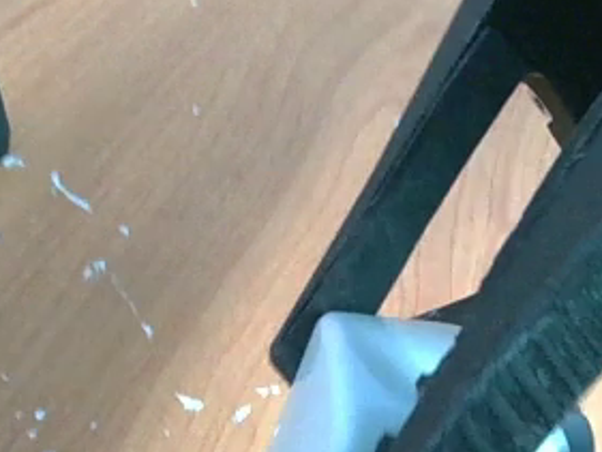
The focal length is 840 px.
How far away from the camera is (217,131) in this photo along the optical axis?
33.9cm

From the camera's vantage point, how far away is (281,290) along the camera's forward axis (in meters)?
0.31

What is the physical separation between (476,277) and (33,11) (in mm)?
210

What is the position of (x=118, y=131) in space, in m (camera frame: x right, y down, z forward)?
(-0.070, -0.036, 0.329)

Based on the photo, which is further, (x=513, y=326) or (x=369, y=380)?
(x=369, y=380)

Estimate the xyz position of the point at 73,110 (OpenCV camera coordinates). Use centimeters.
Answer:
(-8.7, -4.4, 32.9)

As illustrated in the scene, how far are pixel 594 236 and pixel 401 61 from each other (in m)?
0.33

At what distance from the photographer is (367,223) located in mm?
123

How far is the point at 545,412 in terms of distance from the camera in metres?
0.07

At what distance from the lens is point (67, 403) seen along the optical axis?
10.54 inches

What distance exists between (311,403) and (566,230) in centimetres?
4.7

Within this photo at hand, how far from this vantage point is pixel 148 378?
0.28 metres

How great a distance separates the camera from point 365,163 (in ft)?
1.15

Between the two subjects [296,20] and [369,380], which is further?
[296,20]

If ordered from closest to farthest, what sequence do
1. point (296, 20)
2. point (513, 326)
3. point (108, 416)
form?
point (513, 326), point (108, 416), point (296, 20)

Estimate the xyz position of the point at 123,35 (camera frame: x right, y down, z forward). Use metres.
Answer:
(-0.073, -0.078, 0.354)

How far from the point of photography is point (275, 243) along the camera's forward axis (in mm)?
318

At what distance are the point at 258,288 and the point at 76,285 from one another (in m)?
0.06

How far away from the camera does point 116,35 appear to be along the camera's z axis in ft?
1.16

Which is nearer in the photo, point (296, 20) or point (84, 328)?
point (84, 328)

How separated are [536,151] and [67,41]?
0.21m

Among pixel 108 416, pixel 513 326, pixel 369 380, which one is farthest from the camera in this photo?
pixel 108 416

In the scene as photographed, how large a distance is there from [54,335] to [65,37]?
0.434 feet
